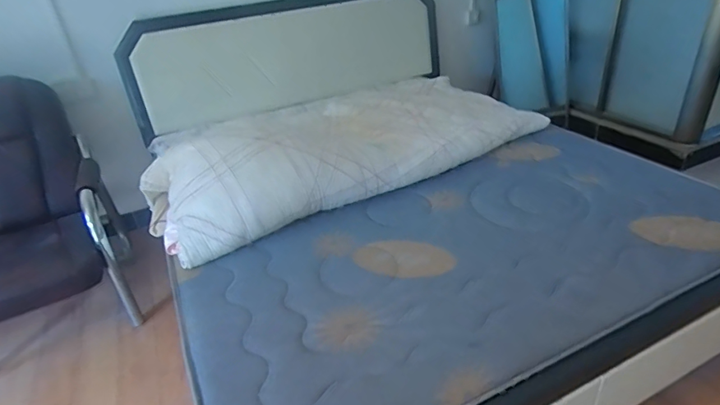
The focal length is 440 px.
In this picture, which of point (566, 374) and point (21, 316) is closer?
point (566, 374)

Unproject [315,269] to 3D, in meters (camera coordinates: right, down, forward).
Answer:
(-0.127, 0.193, 1.282)

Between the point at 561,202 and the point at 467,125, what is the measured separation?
0.54 m

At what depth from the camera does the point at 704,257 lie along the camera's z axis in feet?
3.93

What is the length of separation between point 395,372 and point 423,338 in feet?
0.38

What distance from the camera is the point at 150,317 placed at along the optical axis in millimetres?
1788

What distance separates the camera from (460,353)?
1.01 meters

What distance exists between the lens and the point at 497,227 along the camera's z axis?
1432mm

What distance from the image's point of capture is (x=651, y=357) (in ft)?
3.55

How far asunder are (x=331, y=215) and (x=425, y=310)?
0.53 meters

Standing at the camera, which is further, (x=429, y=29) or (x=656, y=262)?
(x=429, y=29)

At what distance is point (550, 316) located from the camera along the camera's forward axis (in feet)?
3.54

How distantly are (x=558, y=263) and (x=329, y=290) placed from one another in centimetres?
64.9

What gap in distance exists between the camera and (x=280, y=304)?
3.835 feet

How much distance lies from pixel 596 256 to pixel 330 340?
2.594ft

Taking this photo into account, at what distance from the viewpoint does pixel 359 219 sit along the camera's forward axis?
154.5cm

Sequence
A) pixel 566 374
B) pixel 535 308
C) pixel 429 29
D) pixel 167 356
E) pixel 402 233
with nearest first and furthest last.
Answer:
pixel 566 374, pixel 535 308, pixel 402 233, pixel 167 356, pixel 429 29

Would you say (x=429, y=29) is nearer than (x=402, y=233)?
No

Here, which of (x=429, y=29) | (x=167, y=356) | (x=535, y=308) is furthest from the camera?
(x=429, y=29)

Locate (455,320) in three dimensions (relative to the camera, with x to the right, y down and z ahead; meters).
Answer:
(0.234, 0.290, 1.093)

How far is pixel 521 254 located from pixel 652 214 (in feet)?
1.65

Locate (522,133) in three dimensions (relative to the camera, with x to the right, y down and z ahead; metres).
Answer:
(0.702, -0.296, 1.915)

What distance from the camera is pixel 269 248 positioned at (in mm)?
1407
